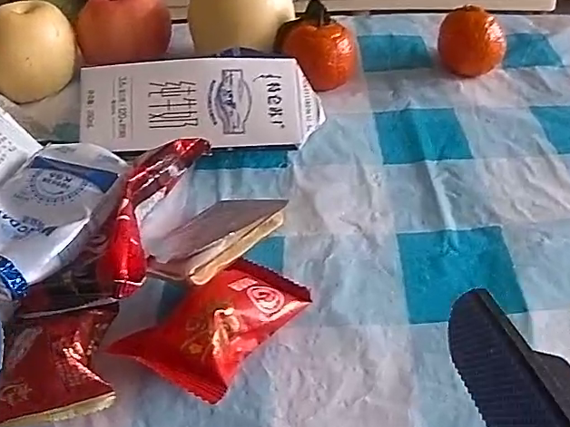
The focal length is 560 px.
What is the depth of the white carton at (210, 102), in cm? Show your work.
Actual span ≈ 14.2 cm
Opposite edges: (81, 107), (318, 99)
Span in pixels = √((318 − 81)² + (107 − 99)²) = 237 px
Distance = focal length × actual span / span in pixels = 560 × 14.2 / 237 = 33.6 cm
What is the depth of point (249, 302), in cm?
21.9
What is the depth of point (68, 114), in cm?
40.2
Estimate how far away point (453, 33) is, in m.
0.37
